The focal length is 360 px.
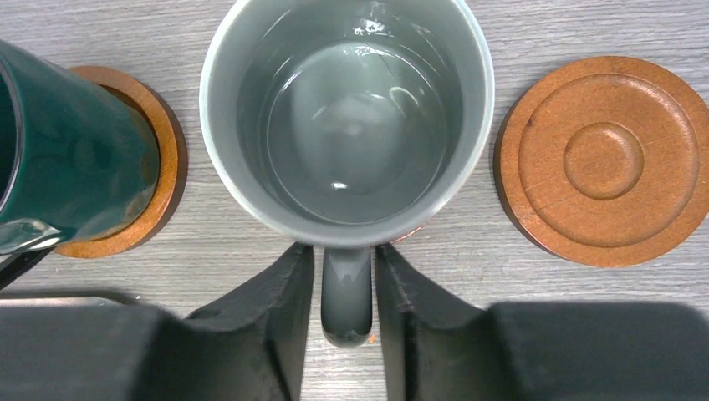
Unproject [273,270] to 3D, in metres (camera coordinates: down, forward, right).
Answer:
(0.019, 0.108, -0.023)

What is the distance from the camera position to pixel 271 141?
14.7 cm

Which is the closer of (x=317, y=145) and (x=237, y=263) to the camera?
(x=317, y=145)

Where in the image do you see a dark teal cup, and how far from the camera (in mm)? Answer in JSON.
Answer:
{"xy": [67, 141], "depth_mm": 134}

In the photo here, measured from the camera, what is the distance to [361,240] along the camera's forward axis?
0.11m

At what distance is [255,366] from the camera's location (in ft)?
0.20

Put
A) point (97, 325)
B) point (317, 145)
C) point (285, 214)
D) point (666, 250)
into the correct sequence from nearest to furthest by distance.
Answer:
point (97, 325) → point (285, 214) → point (317, 145) → point (666, 250)

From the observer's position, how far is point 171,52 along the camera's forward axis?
0.21m

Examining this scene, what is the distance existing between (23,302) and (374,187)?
210mm

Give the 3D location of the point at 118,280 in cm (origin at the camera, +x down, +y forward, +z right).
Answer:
(4.4, 21.2, -13.7)

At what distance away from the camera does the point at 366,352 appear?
20.2 cm

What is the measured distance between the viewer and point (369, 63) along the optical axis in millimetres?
145

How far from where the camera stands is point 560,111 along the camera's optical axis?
187 millimetres

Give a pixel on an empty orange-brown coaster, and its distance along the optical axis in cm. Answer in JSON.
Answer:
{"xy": [606, 159], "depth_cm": 19.0}

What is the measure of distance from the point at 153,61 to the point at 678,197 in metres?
0.30

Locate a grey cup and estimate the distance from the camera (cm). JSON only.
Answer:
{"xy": [347, 109], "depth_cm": 15.3}

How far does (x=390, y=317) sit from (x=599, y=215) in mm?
149

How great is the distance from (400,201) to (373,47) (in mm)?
62

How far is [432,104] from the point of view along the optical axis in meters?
0.14
